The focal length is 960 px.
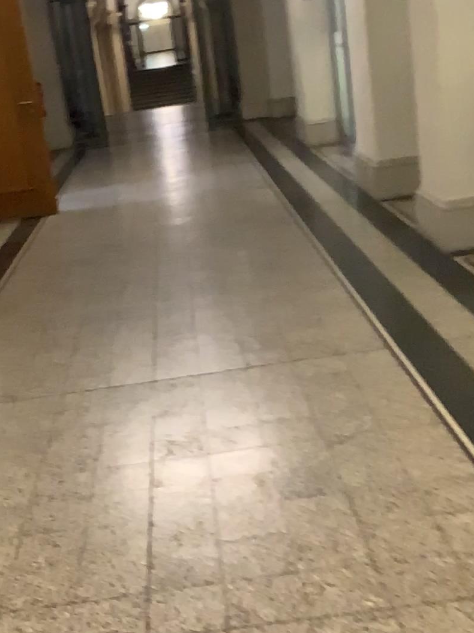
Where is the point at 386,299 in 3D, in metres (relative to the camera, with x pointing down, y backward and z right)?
(-0.08, -4.79, 0.73)

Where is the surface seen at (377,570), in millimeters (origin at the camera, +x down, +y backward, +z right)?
(654, -2543, 362)

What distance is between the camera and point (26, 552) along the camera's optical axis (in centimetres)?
282

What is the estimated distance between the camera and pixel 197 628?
238 cm

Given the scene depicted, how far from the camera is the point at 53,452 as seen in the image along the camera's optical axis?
3498 mm

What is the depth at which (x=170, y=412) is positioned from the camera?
3.74 metres

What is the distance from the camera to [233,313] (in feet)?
15.9

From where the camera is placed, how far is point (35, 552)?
2.82m

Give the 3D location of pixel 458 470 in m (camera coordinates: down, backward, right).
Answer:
(0.47, -3.03, 0.68)

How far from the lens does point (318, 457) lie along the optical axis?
3.22 meters

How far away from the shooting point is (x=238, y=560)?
8.71ft

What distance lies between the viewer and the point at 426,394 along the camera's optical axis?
11.9ft
